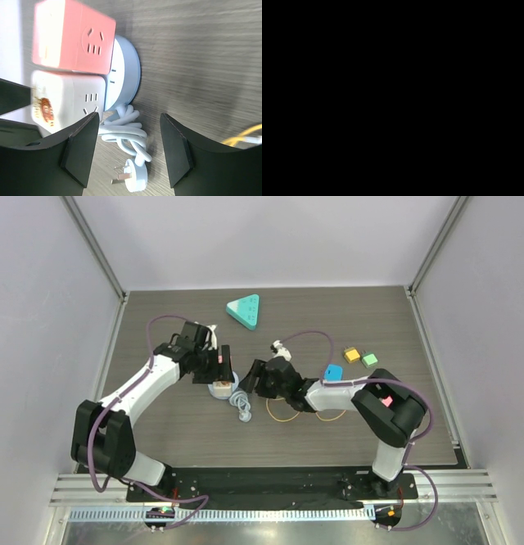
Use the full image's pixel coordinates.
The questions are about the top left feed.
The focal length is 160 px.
Measured sideways from the fingers, the position of the pink cube seen at [74, 36] is 5 cm to the left.
The hand is nearer to either the socket seen at [127, 69] or the loose pin plug seen at [133, 177], and that one is the socket.
Projected onto the approach axis, the distance from the fingertips to the pink cube seen at [74, 36] comes to 4 cm.
